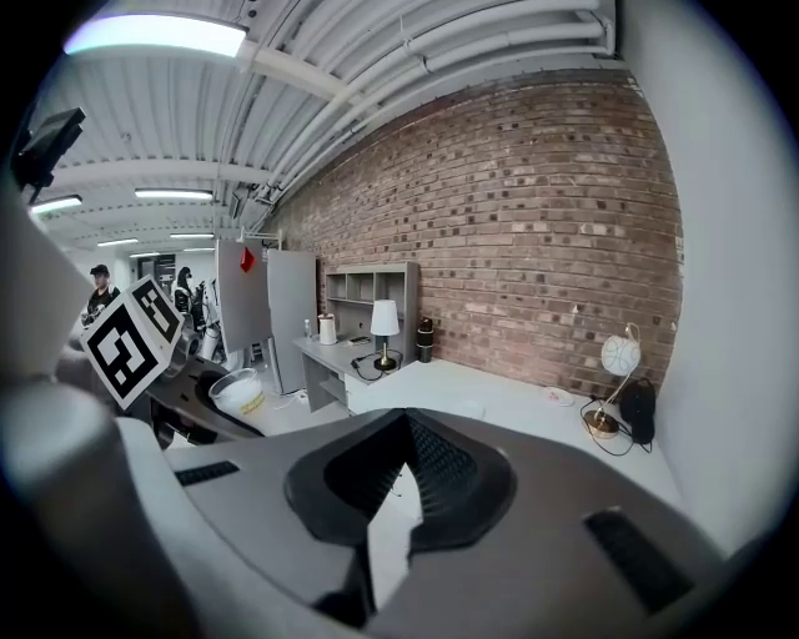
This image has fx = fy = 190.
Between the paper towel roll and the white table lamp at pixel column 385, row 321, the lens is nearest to the white table lamp.
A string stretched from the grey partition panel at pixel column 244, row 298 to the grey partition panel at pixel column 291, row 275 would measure 516mm.
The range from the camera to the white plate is 677mm.
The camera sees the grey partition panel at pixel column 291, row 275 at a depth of 1644mm.
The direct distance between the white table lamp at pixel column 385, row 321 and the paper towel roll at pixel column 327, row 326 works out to 586mm.
